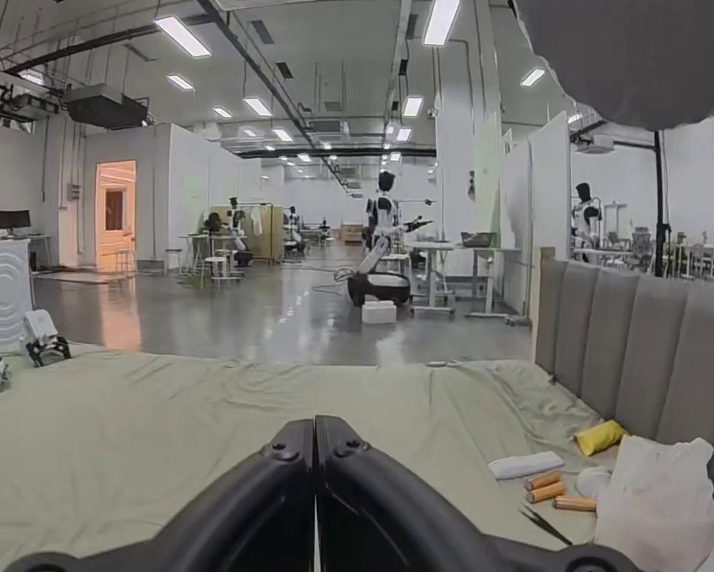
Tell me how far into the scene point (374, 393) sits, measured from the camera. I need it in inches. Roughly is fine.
41
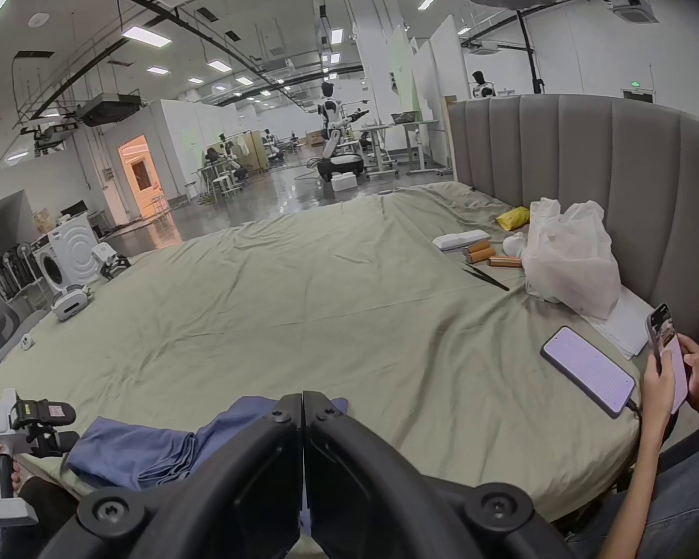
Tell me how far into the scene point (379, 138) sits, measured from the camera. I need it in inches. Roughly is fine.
170
